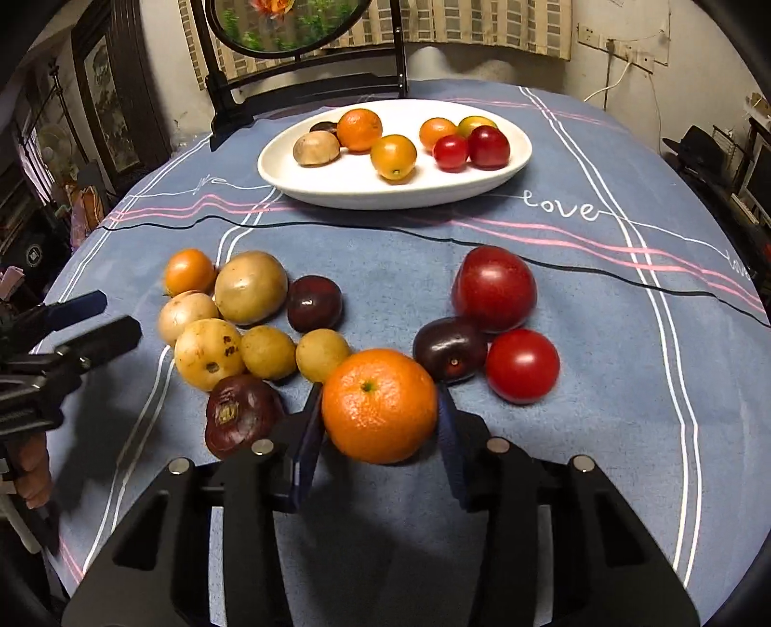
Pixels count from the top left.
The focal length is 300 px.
Question: Which side of the tan round fruit at (207,351) would you tap to send it away from the middle of the picture, right or left?
(1) left (2) right
Answer: 2

Question: A person stands in front of the camera, facing it. Which of their hands, left or right, is nearer to the tan round fruit at (207,351)?
(1) right (2) left
Answer: 1

Question: If the picture were flipped upside down, would the big orange at (378,399) be below the red fruit at (494,288)?
(1) no (2) yes
Answer: 1

